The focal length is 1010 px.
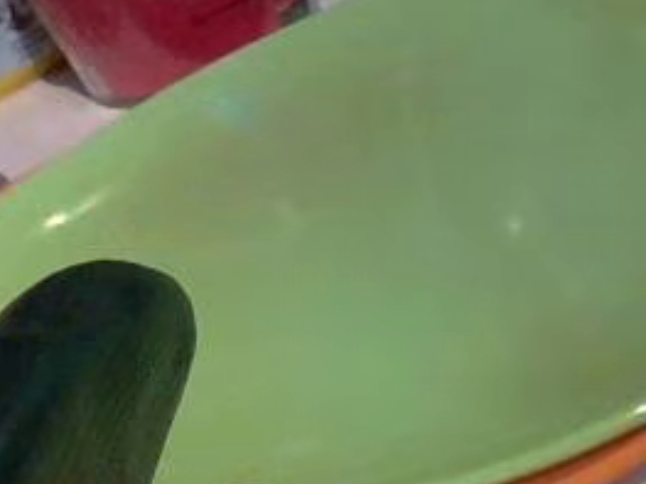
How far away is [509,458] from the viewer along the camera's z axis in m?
0.154

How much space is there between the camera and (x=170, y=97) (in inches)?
13.26

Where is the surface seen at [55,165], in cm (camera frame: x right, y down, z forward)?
(-8.1, -2.3, 31.5)

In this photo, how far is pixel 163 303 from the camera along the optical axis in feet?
0.327

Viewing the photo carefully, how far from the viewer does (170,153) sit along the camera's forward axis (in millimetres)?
313

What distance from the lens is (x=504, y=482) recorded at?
15.4 cm

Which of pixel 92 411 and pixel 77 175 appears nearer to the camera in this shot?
pixel 92 411

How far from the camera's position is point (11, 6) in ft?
1.471

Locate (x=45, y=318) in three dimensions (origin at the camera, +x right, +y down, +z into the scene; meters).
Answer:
(-0.023, 0.006, 0.086)

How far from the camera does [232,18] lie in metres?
0.382

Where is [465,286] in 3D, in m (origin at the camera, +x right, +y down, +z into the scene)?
(0.032, 0.010, 0.227)

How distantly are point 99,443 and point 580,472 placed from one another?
92 mm

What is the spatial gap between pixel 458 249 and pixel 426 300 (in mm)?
18

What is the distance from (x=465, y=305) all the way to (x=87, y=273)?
13.6 cm

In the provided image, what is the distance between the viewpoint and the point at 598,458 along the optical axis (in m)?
0.152

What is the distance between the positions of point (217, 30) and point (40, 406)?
32.2 cm

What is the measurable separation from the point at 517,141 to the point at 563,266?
0.053 meters

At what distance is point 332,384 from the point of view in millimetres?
215

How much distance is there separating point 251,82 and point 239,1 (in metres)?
0.060
